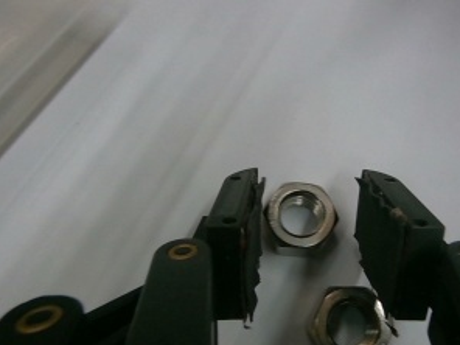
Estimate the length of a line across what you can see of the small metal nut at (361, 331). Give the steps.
Real span ≈ 2.1 cm
Endpoints: (317, 311), (387, 343)
Apparent span = √((387 − 317)² + (343 − 311)²) = 77 px
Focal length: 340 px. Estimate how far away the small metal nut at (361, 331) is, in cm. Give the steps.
Depth = focal length × real span ÷ apparent span = 340 × 2.1 ÷ 77 = 9.3 cm
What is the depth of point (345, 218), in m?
0.116
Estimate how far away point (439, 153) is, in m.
0.128
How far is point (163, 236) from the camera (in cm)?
11.0
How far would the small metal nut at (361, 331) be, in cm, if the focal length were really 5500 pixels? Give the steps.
Depth = focal length × real span ÷ apparent span = 5500 × 2.1 ÷ 77 = 150.0 cm
